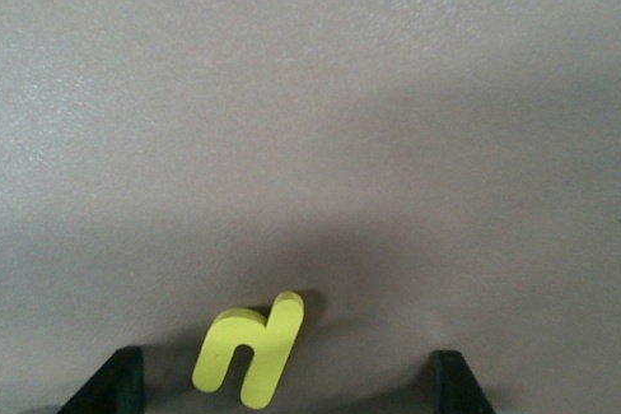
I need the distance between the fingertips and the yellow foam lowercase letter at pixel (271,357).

3.6 centimeters away.

